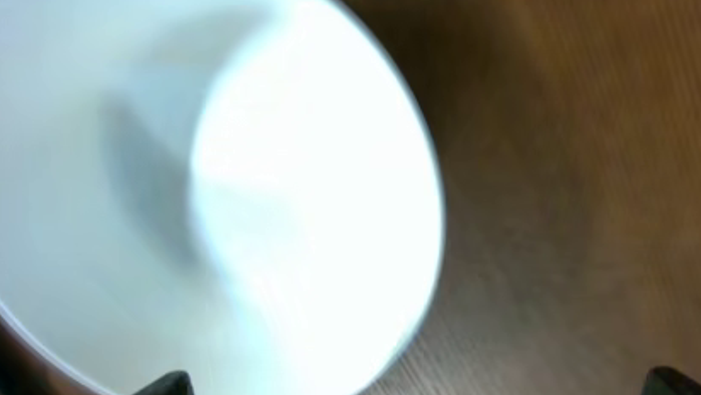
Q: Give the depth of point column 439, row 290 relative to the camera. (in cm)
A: Roughly 17.4 centimetres.
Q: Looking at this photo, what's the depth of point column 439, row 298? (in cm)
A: Somewhere near 17.4 centimetres.
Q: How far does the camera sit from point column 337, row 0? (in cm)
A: Roughly 15.1 centimetres.
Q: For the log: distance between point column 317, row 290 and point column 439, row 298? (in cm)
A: 3.9 centimetres
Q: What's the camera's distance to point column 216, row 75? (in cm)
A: Estimated at 16.6 centimetres.
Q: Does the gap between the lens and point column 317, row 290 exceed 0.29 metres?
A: No
